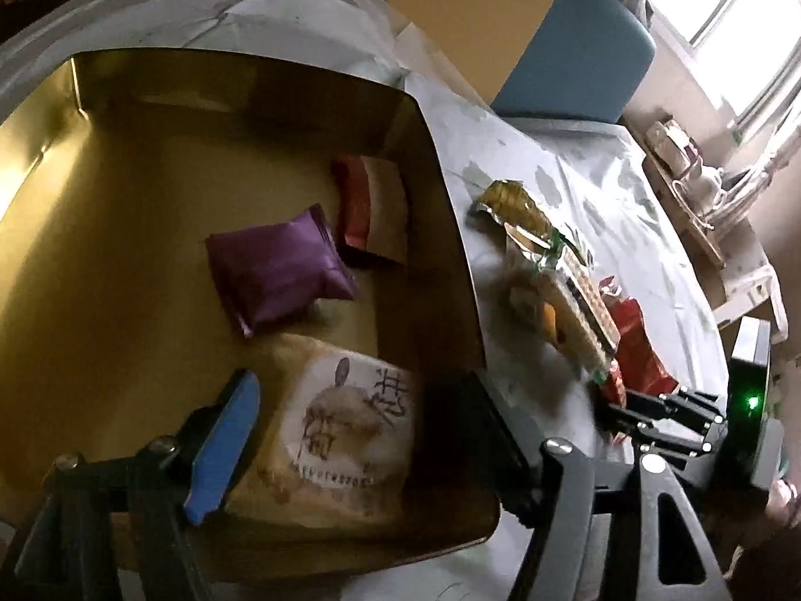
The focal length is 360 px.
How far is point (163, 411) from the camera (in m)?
0.134
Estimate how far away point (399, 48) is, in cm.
70.5
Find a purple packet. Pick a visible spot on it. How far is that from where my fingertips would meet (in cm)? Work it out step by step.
Where the fingertips would meet: pixel (358, 369), depth: about 13.1 cm
Purple packet: pixel (278, 270), depth: about 15.5 cm
Ahead = object depth - fingertip depth = 15.5 - 13.1 = 2.4 cm
Right of the fingertips: about -3.5 cm
Down from the fingertips: about -3.8 cm
Distance = sqrt(ahead^2 + right^2 + down^2) = sqrt(2.4^2 + (-3.5)^2 + (-3.8)^2) = 5.7 cm
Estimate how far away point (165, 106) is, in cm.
22.1
